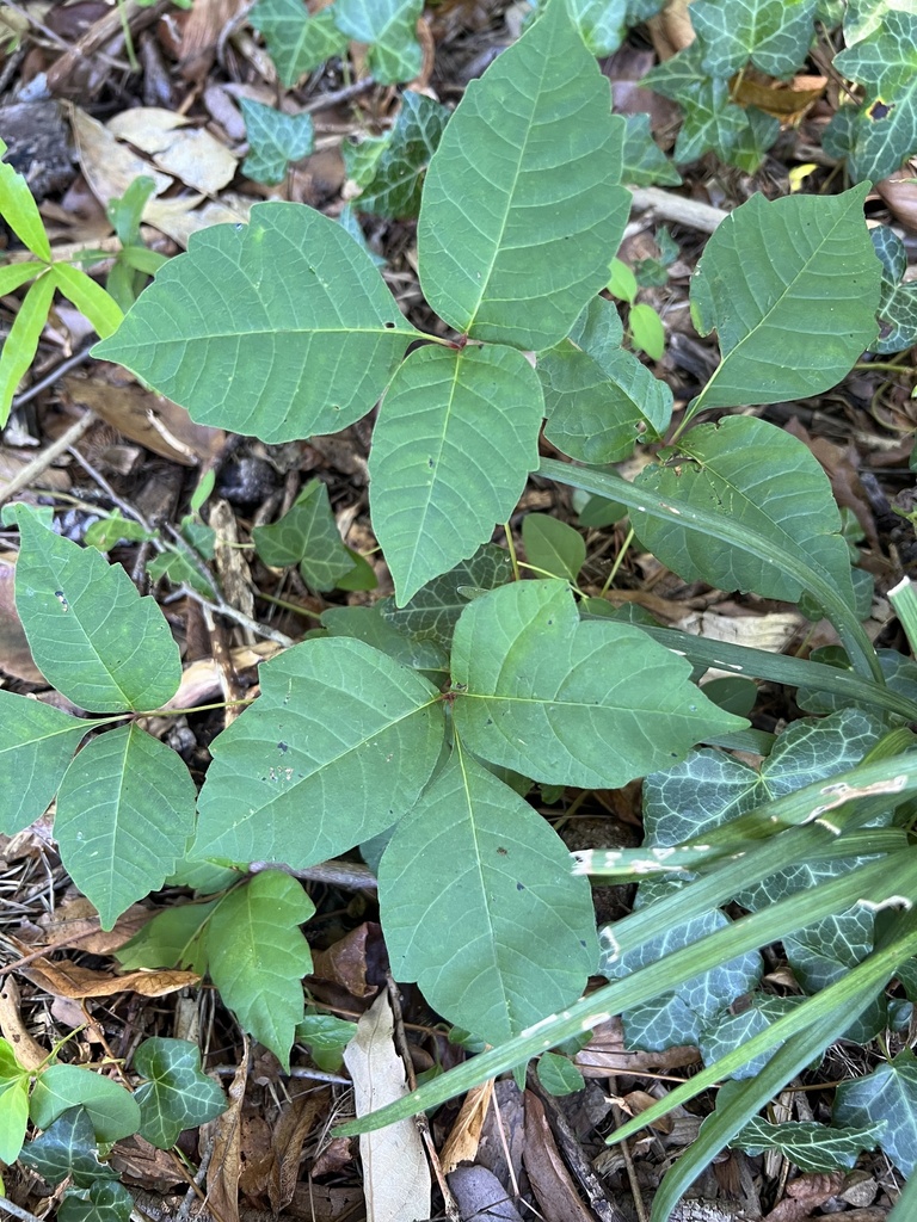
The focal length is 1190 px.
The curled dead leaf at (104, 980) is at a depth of 0.43 m.
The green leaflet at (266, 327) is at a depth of 0.32 m.
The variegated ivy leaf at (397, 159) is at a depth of 0.51 m.
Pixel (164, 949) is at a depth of 0.42 m.
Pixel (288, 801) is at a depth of 0.33 m.
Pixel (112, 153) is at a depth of 0.57 m.
